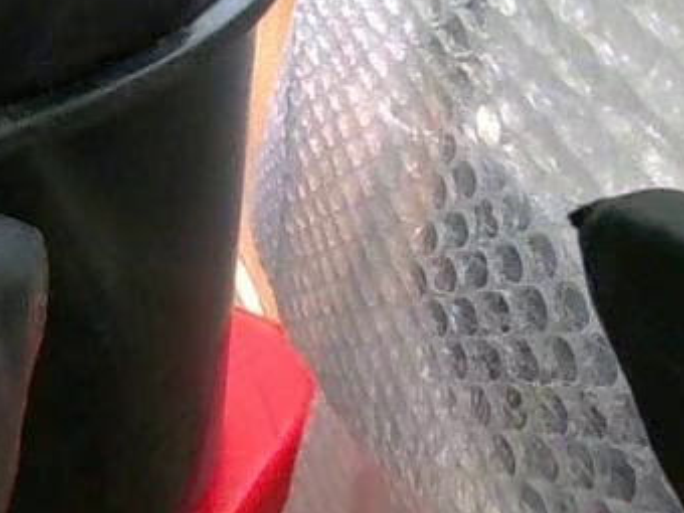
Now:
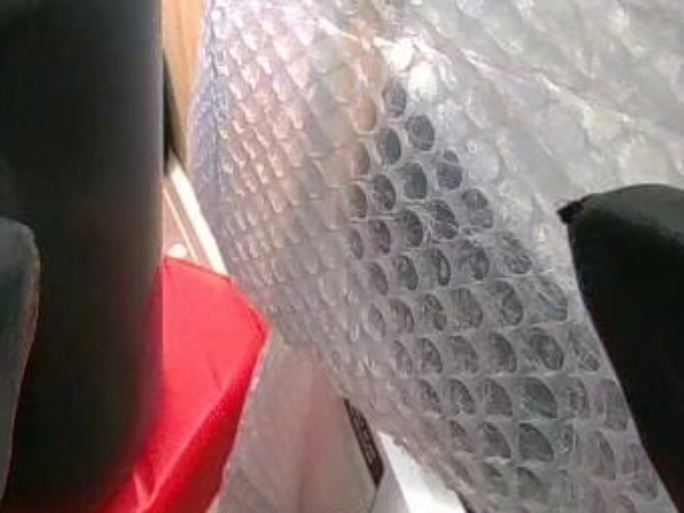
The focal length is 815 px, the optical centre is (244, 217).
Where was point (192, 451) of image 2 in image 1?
[249, 501]
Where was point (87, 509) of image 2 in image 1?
out of view
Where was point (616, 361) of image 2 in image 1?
on the gripper
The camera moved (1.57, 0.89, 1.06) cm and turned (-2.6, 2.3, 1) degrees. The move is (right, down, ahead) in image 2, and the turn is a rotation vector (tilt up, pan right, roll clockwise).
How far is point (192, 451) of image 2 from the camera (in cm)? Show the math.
In image 1: (249, 501)
Lens distortion: small
Corrected for the turn = (249, 501) rotated by (2.6, -2.3, -1) degrees = (221, 460)
Disparity in x = 221 - 192 = 29 px
Pixels from centre = 221 - 244 = -23 px
Depth = (focal length * move right - pixels from centre * move ahead) / disparity = (815 * 1.57 - (-23) * 1.06) / 29 = (1279.55 - (-24.38)) / 29 = 1303.93 / 29 = 45.0 cm
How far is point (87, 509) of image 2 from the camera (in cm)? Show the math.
In image 1: out of view, so can't triangulate
Depth by eye ≈ 39.0 cm
